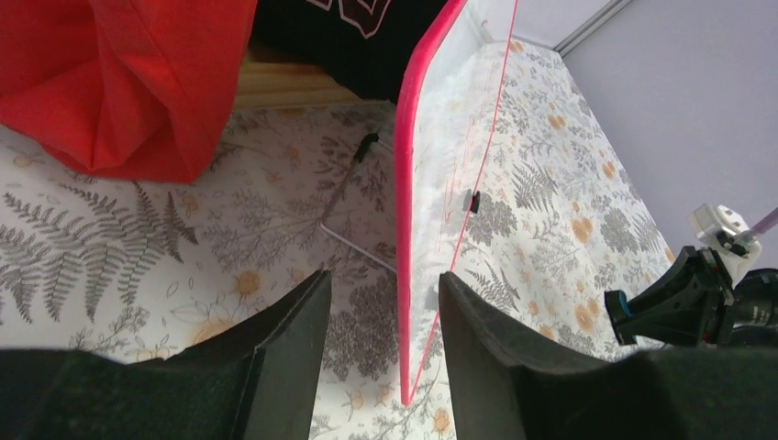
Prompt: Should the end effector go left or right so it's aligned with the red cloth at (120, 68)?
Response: left

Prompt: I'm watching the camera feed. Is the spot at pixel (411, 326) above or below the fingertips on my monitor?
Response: below

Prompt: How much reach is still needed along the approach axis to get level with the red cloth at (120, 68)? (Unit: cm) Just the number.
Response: 11.8

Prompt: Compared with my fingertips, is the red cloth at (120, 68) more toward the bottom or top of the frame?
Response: top

